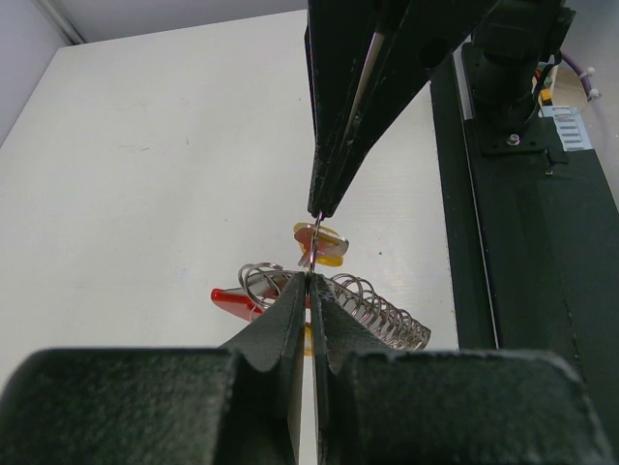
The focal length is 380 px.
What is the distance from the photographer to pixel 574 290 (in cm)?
35.7

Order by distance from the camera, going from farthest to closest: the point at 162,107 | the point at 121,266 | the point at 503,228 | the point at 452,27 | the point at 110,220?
the point at 162,107 → the point at 110,220 → the point at 121,266 → the point at 503,228 → the point at 452,27

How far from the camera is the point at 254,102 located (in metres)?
0.566

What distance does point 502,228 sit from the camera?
401 mm

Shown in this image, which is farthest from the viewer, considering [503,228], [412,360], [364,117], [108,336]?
[108,336]

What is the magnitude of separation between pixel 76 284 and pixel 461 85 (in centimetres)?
55.8

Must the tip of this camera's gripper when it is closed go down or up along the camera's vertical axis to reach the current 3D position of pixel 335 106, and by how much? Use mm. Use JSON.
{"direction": "up", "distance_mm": 61}

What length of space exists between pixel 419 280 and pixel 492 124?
22.1cm

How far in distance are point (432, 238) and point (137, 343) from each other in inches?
13.53

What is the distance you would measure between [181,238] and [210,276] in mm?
71

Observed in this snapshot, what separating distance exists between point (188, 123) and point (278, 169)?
18.1 centimetres

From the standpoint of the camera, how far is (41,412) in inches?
1.21

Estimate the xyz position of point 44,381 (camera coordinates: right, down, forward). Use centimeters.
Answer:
(-2.3, 1.2, 3.2)

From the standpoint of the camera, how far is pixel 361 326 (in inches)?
3.66

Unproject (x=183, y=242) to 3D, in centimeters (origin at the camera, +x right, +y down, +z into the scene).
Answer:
(-15.9, 0.5, 47.0)

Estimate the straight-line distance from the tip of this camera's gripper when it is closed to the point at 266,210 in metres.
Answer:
0.328

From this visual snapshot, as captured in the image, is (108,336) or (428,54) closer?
(428,54)

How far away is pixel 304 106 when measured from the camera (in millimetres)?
543

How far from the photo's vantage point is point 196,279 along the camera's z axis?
1.448 feet

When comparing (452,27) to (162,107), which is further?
(162,107)

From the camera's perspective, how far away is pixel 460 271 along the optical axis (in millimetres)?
392

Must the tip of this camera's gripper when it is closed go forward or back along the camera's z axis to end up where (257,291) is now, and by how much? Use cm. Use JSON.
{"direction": "forward", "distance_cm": 3.8}

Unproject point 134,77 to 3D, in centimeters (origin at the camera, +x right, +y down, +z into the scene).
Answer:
(-30.6, -27.7, 65.1)

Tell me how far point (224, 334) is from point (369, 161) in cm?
26.8

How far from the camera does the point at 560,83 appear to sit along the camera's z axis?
1.574 feet

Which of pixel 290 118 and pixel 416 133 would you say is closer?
pixel 416 133

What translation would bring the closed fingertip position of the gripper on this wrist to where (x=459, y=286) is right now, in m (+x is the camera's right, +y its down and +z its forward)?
(0.153, 0.031, 0.236)
